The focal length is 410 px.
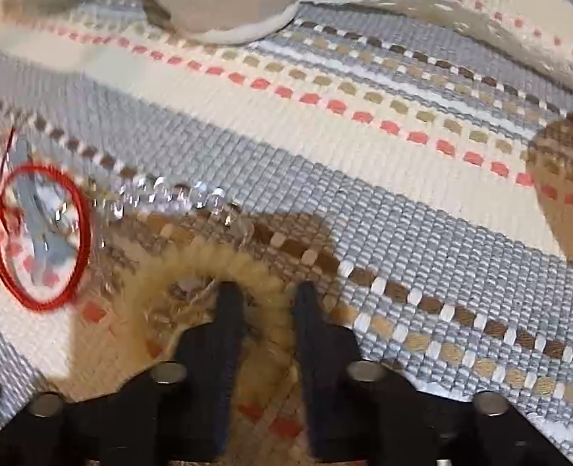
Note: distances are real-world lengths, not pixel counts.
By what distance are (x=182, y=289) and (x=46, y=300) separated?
2.19 inches

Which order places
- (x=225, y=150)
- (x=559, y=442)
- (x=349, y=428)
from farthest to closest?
1. (x=225, y=150)
2. (x=559, y=442)
3. (x=349, y=428)

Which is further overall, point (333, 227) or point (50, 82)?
point (50, 82)

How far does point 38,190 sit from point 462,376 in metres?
0.185

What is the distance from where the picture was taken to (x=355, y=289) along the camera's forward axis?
0.136 m

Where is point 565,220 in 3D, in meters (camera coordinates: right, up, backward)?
(0.118, 0.002, -0.144)

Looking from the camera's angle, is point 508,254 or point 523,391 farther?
point 508,254

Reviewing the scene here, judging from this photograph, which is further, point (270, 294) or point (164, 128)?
point (164, 128)

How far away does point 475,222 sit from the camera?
146 millimetres

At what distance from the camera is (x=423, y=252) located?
0.141 m

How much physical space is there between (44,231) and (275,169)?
10.0 centimetres

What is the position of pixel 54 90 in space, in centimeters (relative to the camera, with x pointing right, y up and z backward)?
(-12.9, 7.6, -19.0)

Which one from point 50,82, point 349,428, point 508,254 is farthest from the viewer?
point 50,82

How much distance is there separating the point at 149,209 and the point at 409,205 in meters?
0.100

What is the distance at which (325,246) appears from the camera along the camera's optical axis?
144mm

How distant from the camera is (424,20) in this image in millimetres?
204

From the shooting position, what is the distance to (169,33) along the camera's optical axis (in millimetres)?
206

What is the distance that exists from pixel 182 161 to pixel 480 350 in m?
0.135

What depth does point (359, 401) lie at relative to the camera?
3.20 inches

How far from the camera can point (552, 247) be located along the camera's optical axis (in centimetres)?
13.9

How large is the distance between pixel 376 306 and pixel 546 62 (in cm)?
16.8

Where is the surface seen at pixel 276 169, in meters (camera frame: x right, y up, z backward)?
(-0.004, 0.025, -0.160)

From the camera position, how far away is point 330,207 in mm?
151
